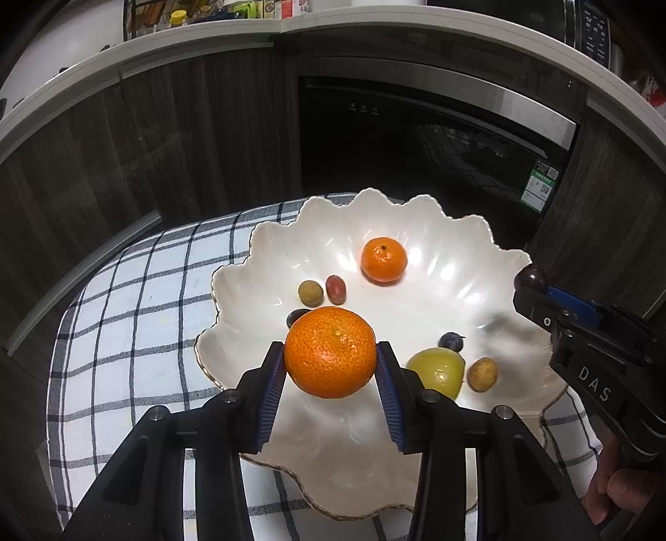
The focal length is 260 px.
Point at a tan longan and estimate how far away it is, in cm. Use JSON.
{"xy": [310, 292], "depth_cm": 22.8}
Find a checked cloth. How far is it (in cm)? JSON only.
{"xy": [137, 300], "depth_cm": 24.0}
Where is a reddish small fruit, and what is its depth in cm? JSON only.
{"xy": [335, 289], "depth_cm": 23.5}
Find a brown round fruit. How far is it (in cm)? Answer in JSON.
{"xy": [481, 374], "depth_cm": 16.6}
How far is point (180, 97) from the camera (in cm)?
34.6
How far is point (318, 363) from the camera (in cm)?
10.0
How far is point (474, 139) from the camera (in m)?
0.326
